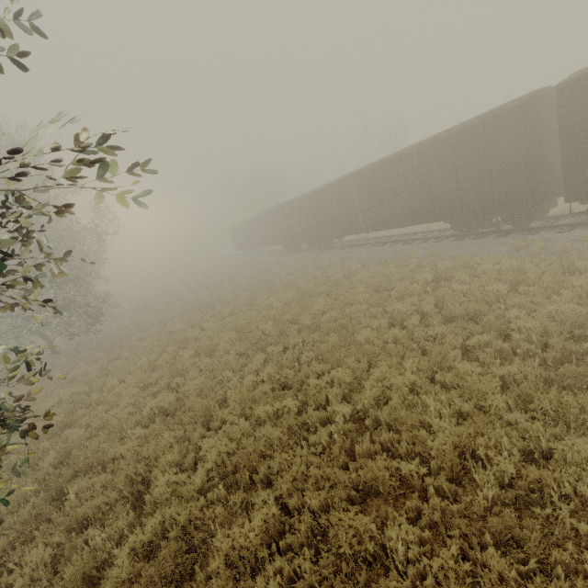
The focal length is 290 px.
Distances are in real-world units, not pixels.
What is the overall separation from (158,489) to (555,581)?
562cm

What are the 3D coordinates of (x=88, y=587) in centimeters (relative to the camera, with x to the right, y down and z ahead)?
(-301, 430, 431)

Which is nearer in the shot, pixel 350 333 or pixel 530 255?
pixel 350 333

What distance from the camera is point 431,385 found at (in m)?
5.91

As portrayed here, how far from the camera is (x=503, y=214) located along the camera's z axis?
12.2 m

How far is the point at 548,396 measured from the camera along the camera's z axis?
4.44 m

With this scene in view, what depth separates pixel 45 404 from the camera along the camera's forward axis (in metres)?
11.7

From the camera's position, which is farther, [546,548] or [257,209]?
[257,209]

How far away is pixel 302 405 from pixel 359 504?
279 cm

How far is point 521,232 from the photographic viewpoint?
40.3 feet

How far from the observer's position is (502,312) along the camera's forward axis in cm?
794

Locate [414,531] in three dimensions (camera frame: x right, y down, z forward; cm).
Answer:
(152, 298, 369)

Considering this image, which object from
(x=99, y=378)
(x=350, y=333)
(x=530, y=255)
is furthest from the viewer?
(x=99, y=378)

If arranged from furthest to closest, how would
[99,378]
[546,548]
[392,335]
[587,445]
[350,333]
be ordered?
[99,378] → [350,333] → [392,335] → [587,445] → [546,548]

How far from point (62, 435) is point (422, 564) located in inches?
411

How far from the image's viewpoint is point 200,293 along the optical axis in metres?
25.8

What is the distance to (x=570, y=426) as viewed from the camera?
4301 mm

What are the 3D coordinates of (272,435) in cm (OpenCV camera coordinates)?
(-41, 271, 561)

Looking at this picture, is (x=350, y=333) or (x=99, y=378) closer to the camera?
(x=350, y=333)

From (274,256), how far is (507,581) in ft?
103

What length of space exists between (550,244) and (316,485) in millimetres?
11546

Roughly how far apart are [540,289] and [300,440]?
8.14 meters

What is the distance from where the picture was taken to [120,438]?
26.3 feet
